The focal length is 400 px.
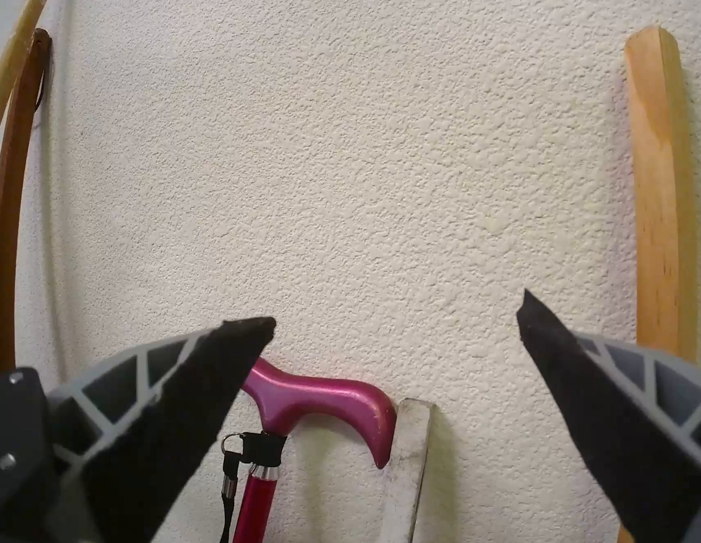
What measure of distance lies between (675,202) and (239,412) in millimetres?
305

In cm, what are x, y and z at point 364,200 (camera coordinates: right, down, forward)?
(0.7, -4.3, 24.3)

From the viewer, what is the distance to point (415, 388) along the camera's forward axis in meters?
0.240

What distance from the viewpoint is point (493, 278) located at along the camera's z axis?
0.691ft

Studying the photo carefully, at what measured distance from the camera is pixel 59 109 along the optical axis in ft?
1.362

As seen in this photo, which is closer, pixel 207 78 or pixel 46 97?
pixel 207 78

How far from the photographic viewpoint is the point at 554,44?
0.179 metres

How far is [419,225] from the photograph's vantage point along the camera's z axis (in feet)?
0.747

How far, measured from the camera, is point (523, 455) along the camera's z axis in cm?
21.4

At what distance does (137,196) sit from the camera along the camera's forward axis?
0.349m

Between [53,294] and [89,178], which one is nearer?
[89,178]

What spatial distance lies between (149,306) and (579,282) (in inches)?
13.14

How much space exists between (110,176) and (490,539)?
0.421 meters

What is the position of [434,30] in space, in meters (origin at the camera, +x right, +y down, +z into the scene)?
(0.047, -0.139, 0.209)

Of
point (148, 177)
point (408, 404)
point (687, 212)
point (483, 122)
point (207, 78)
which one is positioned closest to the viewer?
point (687, 212)

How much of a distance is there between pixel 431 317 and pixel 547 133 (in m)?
0.120

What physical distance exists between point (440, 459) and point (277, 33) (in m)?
0.299

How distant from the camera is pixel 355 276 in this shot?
0.251 meters

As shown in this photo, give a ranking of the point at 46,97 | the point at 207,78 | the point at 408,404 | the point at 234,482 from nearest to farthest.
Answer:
1. the point at 408,404
2. the point at 234,482
3. the point at 207,78
4. the point at 46,97

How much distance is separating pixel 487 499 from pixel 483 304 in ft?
0.381

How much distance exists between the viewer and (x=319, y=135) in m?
0.253

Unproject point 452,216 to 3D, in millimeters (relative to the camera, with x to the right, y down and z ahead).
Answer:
(56, -30, 218)

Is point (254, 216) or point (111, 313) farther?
point (111, 313)
